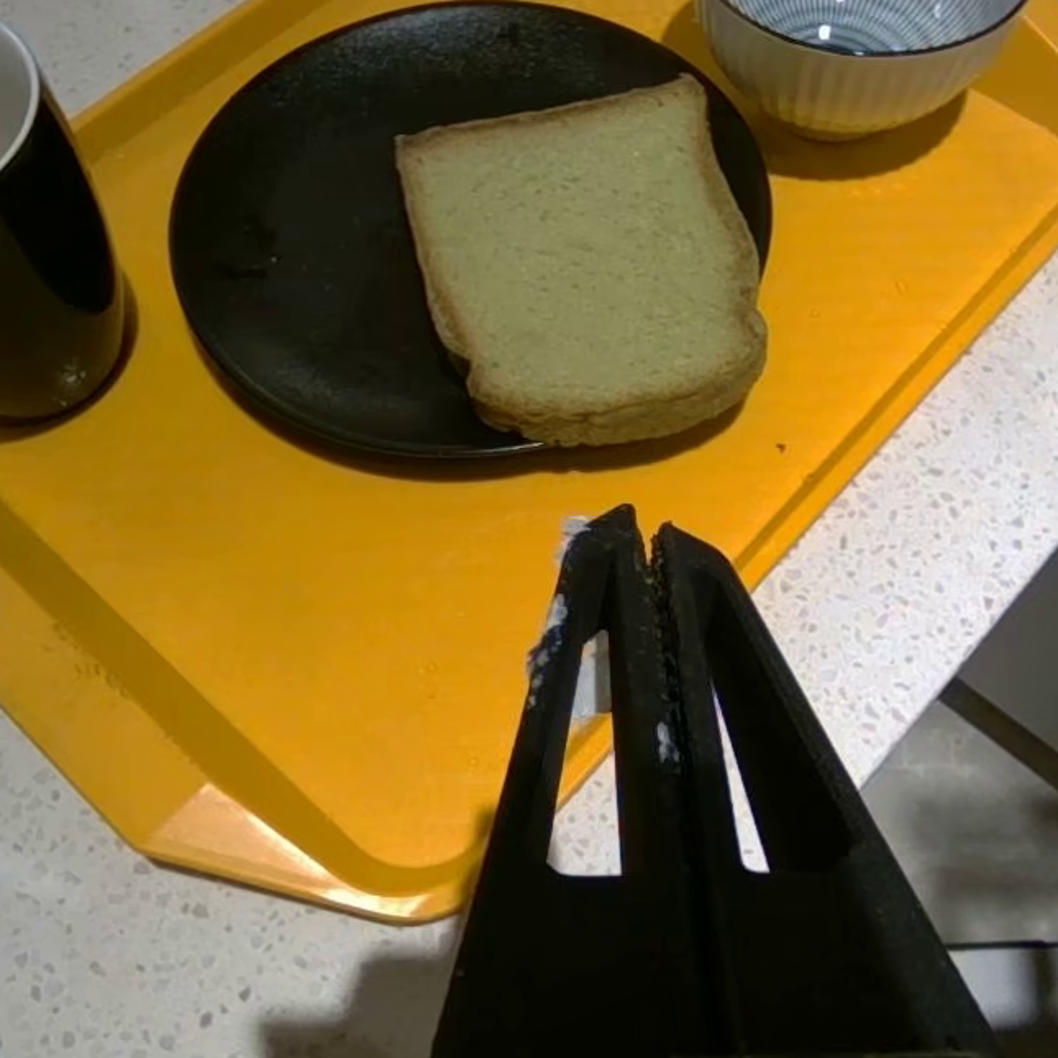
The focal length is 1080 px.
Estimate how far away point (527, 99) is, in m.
0.40
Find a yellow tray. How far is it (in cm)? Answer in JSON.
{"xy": [237, 607], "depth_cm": 32.4}
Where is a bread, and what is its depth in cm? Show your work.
Location: (586, 255)
Endpoints: (430, 307), (751, 239)
Span in the image = √((751 - 430)² + (307 - 239)²) = 328 px
Actual span ≈ 10.4 cm
Depth = focal length × actual span / span in the image = 1080 × 10.4 / 328 = 34.2 cm
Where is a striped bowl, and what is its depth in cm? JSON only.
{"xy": [848, 58], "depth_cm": 33.9}
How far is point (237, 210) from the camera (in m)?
0.37
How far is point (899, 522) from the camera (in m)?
0.34
